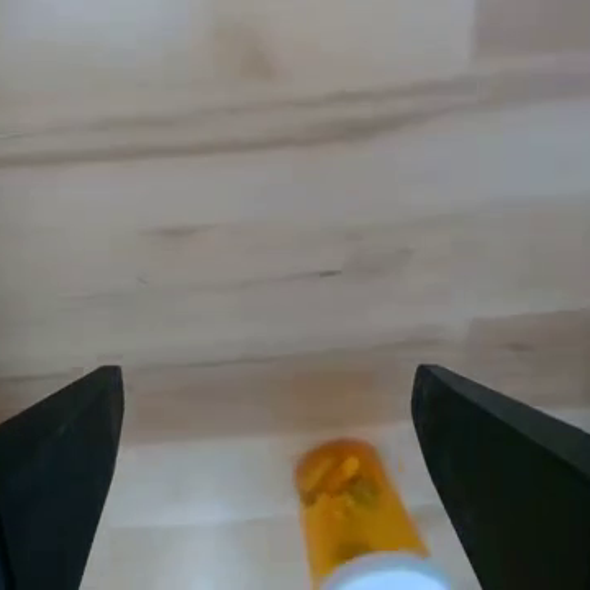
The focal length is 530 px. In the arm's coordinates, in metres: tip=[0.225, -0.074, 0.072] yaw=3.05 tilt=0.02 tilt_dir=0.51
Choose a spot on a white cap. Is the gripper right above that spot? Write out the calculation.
White cap: pixel (408, 566)
Spot straight below the gripper: (258, 257)
Gap right in the image ≈ 0.045 m
Gap up in the image ≈ -0.078 m
Image right, in the arm's axes = (cos(yaw), sin(yaw)) = (cos(3.05), sin(3.05)) = (-0.996, 0.091)
Image up, in the arm's axes = (-sin(yaw), cos(yaw)) = (-0.091, -0.996)
Move = gap right * image right + gap up * image up = 0.045 * (-0.996, 0.091) + (-0.078) * (-0.091, -0.996) = (-0.038, 0.082) m
New position = tip + move = (0.225, -0.074) + (-0.038, 0.082) = (0.187, 0.008) m
Length of the move = sqrt((-0.038)^2 + 0.082^2) = 0.090 m
Lined up (within 0.02 m)? 0.090 >= 0.02, so no
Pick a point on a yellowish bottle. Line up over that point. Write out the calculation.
Yellowish bottle: pixel (366, 548)
Spot straight below the gripper: (258, 257)
Gap right in the image ≈ 0.035 m
Gap up in the image ≈ -0.082 m
Image right, in the arm's axes = (cos(yaw), sin(yaw)) = (cos(3.05), sin(3.05)) = (-0.996, 0.091)
Image up, in the arm's axes = (-sin(yaw), cos(yaw)) = (-0.091, -0.996)
Move = gap right * image right + gap up * image up = 0.035 * (-0.996, 0.091) + (-0.082) * (-0.091, -0.996) = (-0.027, 0.085) m
New position = tip + move = (0.225, -0.074) + (-0.027, 0.085) = (0.198, 0.011) m
Length of the move = sqrt((-0.027)^2 + 0.085^2) = 0.089 m
Lined up to begin with (within 0.02 m)? 0.089 >= 0.02, so no
